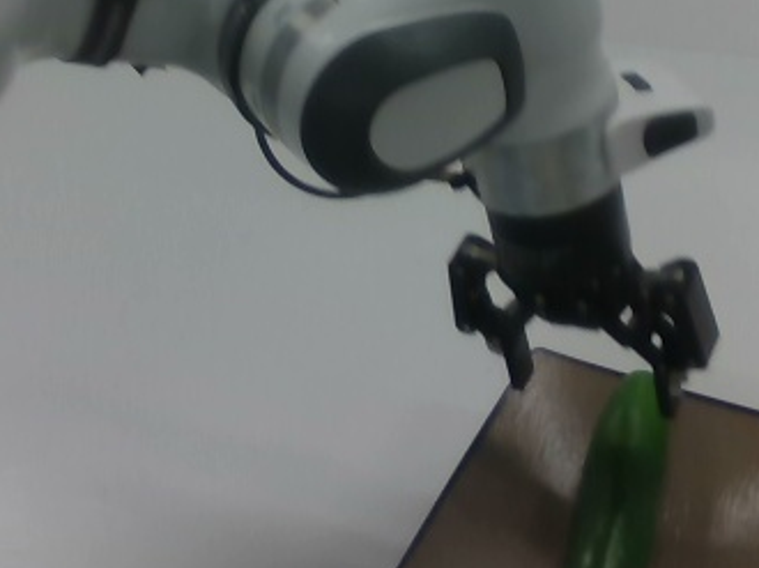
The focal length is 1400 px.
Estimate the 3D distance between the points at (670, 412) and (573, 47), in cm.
25.2
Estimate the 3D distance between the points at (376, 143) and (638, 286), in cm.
21.5
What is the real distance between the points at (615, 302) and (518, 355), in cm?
9.5
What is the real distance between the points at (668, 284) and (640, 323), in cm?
4.3
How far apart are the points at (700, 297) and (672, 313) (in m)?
0.02
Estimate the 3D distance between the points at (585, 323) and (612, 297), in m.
0.03
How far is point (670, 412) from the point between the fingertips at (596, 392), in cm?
5.0
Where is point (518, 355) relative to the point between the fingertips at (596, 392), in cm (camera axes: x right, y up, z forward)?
-4.6, 2.0, 0.7
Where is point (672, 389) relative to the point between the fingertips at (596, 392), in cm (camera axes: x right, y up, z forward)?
3.5, 1.1, -4.2
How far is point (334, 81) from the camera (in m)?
0.62
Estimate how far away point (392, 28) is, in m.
0.62
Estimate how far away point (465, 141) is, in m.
0.64
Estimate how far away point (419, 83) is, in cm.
62.1
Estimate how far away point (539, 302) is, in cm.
78.1
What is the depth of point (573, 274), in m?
0.74
